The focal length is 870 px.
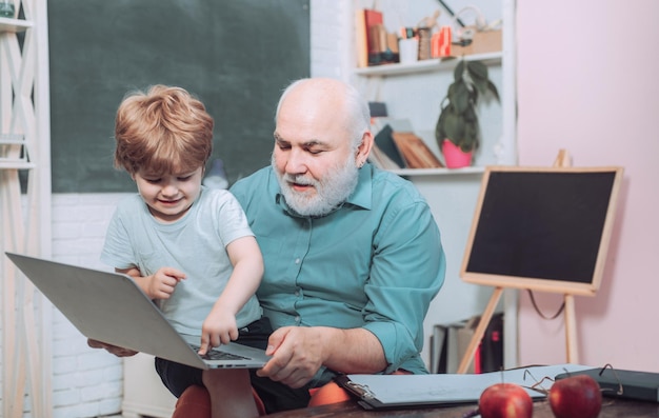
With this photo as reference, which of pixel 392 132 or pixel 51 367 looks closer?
pixel 51 367

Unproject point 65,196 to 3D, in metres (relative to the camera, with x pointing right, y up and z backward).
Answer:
(-1.16, 0.06, -3.82)

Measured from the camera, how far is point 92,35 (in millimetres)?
3871

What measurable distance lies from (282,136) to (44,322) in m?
2.05

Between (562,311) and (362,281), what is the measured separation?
72.7 inches

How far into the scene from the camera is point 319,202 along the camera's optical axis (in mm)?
2037

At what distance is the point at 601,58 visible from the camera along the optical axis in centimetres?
355

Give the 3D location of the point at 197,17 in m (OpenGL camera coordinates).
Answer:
(-0.65, 0.94, -4.27)

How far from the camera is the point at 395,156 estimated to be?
4.67m

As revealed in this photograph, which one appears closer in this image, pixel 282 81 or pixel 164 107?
pixel 164 107

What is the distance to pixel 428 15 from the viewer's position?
15.6ft

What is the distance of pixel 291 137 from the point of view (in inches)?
78.1

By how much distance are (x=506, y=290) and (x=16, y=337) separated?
6.98ft

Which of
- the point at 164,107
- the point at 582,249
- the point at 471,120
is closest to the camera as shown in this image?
the point at 164,107

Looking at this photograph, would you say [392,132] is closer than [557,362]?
No

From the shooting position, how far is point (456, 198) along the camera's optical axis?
466 cm

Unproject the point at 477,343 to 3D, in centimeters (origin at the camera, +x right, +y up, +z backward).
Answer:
(60, -55, -356)

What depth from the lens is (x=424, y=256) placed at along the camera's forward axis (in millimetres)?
2031

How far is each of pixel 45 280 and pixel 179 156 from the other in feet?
1.33

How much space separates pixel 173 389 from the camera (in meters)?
2.05

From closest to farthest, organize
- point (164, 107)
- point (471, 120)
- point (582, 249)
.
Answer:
point (164, 107)
point (582, 249)
point (471, 120)

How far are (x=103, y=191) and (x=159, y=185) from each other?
2.21m

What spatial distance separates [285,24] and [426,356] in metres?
1.90
